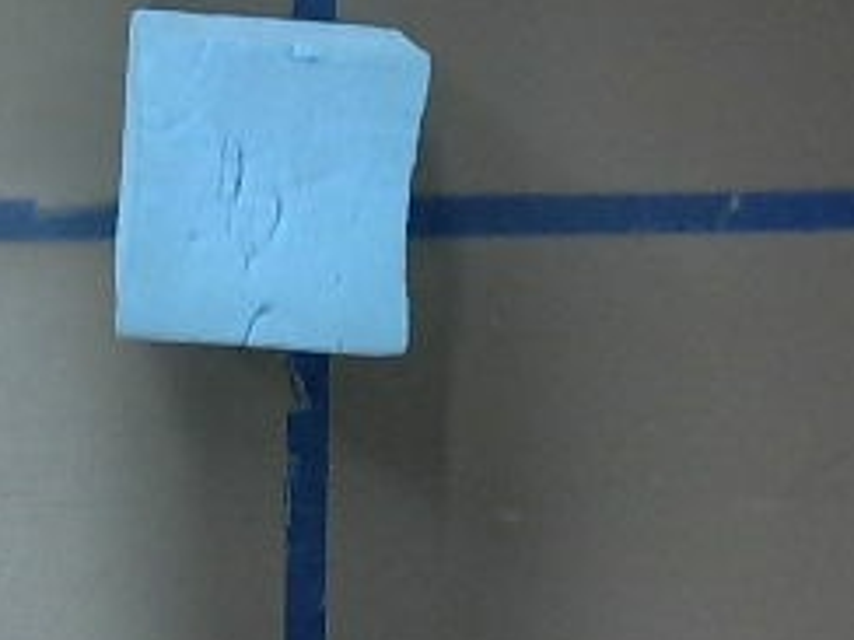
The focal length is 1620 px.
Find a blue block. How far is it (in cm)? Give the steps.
Pixel: (267, 127)
Edges: (124, 173), (406, 193)
Size in pixels = √((406 − 124)² + (193 − 173)²) = 283 px
True size ≈ 5.6 cm
Depth = focal length × true size ÷ size in pixels = 1620 × 5.6 ÷ 283 = 32.1 cm
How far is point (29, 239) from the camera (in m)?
0.377
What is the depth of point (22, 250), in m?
0.377
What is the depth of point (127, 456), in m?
0.386
